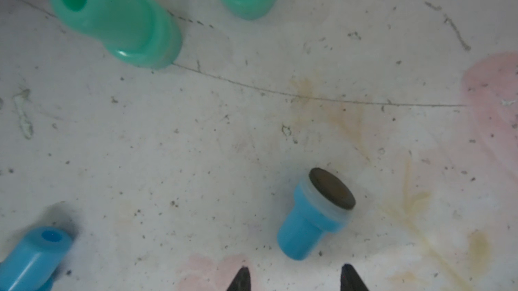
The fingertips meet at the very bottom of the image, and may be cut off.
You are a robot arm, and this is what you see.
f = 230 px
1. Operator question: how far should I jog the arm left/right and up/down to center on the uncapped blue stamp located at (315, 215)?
Shift 8 mm to the right and 24 mm up.
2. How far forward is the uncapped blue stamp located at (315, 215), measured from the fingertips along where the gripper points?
9 mm ahead.
